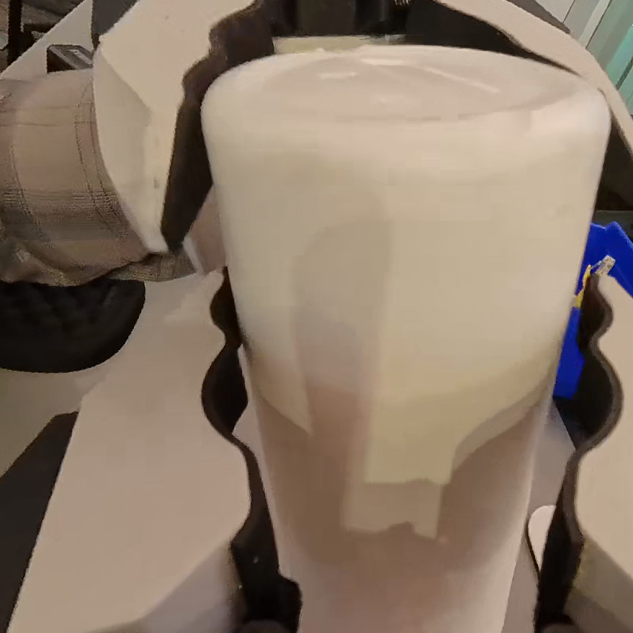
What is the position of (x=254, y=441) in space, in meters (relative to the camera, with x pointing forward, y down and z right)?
(0.381, 0.081, -0.035)

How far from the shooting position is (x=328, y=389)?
10.5 cm

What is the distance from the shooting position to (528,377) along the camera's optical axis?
0.10m

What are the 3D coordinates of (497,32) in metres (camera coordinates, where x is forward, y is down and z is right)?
(0.134, -0.067, 0.044)

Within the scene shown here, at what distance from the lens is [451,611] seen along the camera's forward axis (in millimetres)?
128

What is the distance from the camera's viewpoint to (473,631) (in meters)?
0.14

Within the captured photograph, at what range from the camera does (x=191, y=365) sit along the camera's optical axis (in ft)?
0.34

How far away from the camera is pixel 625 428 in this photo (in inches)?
3.15

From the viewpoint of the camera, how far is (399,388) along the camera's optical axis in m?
0.10

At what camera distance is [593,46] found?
4541 millimetres

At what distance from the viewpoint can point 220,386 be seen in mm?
101

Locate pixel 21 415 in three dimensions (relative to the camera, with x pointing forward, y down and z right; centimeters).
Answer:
(35.9, 5.7, -16.1)
